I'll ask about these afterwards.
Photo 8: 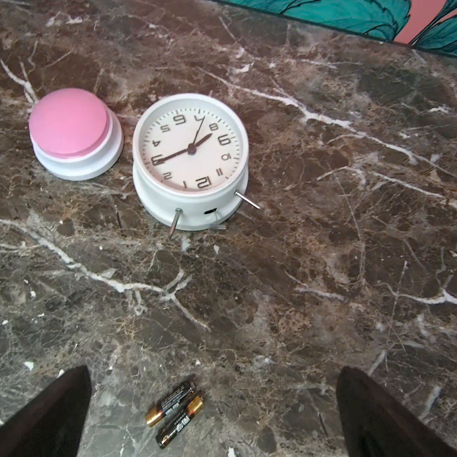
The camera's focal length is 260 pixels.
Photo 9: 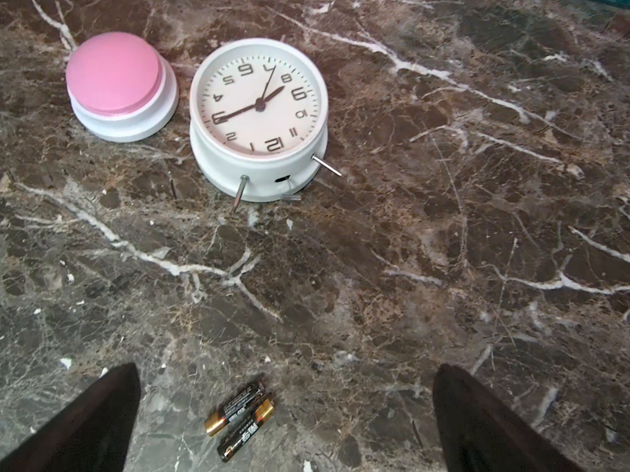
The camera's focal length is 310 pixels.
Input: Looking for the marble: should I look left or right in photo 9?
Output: left
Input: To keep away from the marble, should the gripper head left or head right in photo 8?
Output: right
